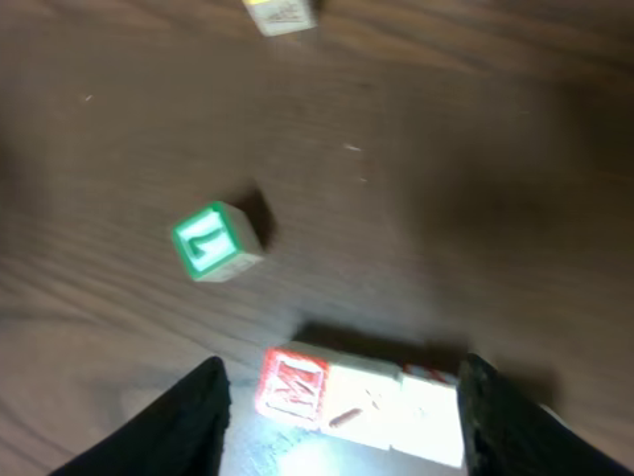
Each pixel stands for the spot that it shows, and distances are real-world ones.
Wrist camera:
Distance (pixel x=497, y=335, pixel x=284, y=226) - 0.121 m
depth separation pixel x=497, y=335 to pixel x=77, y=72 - 0.072 m
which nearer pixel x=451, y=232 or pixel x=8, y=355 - pixel x=451, y=232
